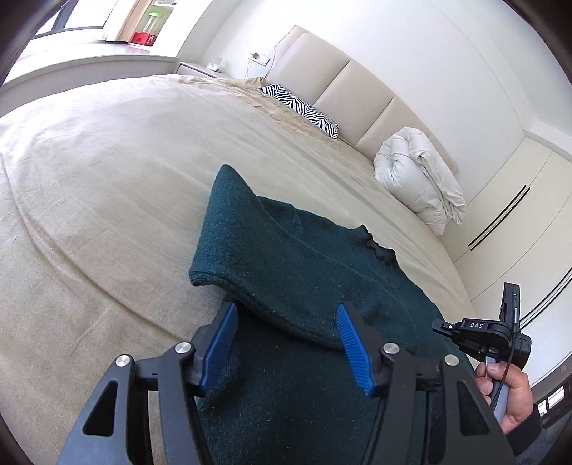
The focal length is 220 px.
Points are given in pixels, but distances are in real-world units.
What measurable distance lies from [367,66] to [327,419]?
2.064 metres

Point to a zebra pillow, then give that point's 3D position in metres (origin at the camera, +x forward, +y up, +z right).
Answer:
(304,107), at (1.247, 0.917, 0.124)

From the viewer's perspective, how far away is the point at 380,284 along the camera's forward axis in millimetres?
315

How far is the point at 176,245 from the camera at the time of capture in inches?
6.37

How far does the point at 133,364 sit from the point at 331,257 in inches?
9.78

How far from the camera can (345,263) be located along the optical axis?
290mm

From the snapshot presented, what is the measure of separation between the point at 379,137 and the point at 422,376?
183.9 cm

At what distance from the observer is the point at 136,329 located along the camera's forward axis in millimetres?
105

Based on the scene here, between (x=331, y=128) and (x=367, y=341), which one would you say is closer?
(x=367, y=341)

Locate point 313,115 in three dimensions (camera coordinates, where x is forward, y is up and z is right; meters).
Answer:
(1.264, 0.866, 0.183)

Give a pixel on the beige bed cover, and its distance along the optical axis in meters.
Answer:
(107, 200), 0.140 meters

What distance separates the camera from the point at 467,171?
1.597 m

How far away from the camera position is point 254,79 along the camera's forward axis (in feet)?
3.983

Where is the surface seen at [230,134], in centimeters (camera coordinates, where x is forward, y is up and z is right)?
(37.2, 21.3, -10.5)

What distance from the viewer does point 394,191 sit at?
115.4 cm

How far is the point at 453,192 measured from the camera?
1.052 m

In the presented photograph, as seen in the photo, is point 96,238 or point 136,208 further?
point 136,208

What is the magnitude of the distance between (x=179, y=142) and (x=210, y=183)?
96 millimetres

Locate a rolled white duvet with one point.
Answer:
[418,179]

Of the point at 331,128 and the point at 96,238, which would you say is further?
the point at 331,128
